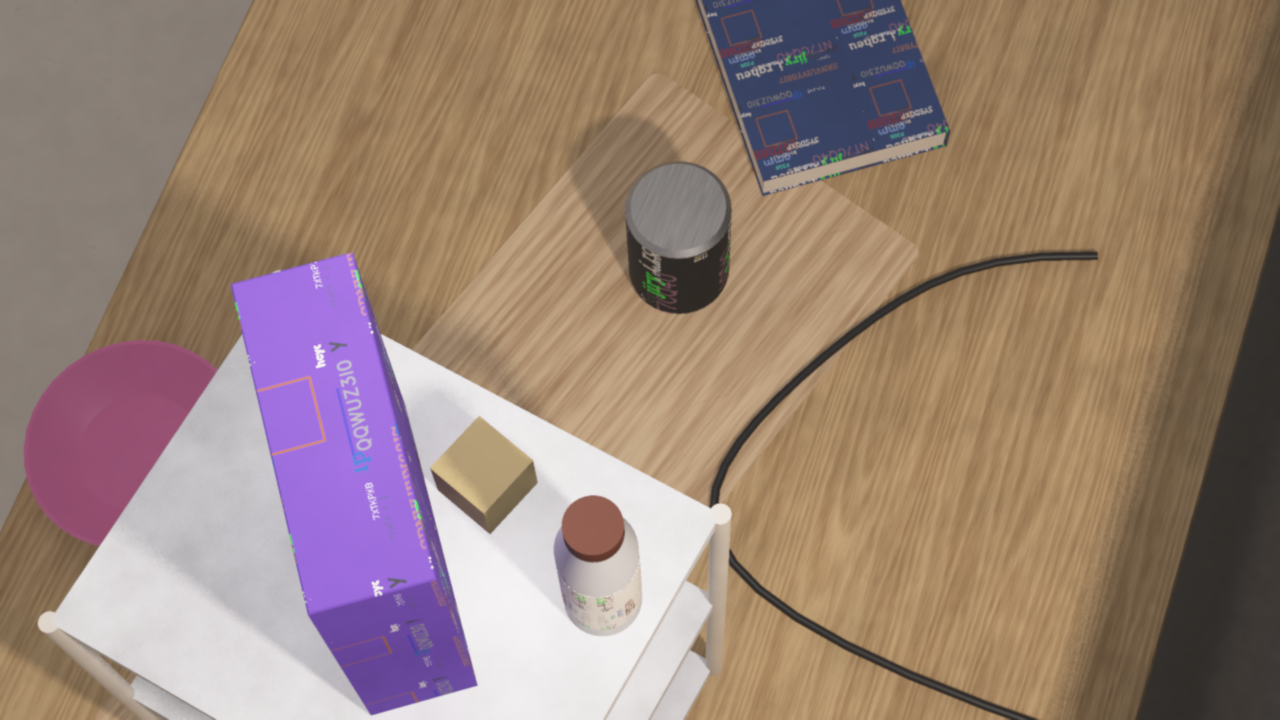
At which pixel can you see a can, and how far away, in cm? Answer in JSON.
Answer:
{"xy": [678, 237], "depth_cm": 153.7}

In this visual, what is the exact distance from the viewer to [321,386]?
1.014 meters

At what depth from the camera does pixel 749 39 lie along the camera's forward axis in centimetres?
168.7

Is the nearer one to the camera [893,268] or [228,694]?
[228,694]

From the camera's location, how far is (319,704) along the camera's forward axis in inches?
46.18

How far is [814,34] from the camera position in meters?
1.687

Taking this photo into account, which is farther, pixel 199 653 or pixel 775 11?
pixel 775 11

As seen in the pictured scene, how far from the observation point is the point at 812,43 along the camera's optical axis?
1.684m

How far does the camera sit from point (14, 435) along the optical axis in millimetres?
2462

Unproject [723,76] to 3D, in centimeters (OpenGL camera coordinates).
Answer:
(6.4, 21.6, -170.4)

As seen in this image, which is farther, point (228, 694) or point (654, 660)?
point (654, 660)

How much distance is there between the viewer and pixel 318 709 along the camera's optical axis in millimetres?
1172

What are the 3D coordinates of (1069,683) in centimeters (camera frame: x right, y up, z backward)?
(29.4, -22.2, -153.1)

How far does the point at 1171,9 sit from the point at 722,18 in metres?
0.348

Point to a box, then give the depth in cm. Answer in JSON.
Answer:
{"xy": [352, 485], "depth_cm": 99.7}

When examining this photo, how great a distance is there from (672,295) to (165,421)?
14.82 inches

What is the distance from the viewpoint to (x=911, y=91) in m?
1.668

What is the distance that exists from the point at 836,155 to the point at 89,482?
0.591 metres

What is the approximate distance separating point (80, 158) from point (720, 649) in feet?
4.533
